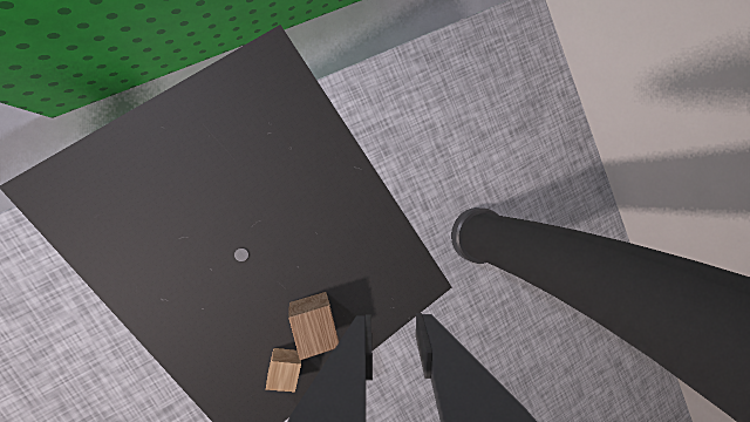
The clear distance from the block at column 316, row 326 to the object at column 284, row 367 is 0.6 inches.
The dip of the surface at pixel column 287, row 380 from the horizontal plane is 0°.
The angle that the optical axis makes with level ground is 76°.
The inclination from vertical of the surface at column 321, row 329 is 90°.
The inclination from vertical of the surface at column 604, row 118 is 0°.
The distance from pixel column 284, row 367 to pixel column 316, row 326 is 3.1 inches.
